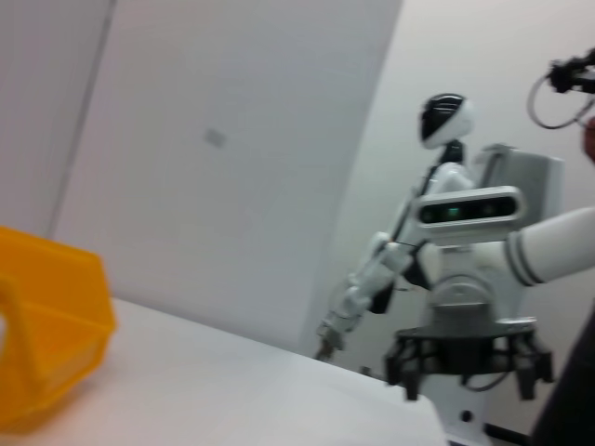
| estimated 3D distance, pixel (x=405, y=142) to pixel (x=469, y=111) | 62 centimeters |
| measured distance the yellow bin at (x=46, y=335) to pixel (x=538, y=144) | 239 centimeters |
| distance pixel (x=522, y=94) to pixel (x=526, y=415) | 149 centimeters |
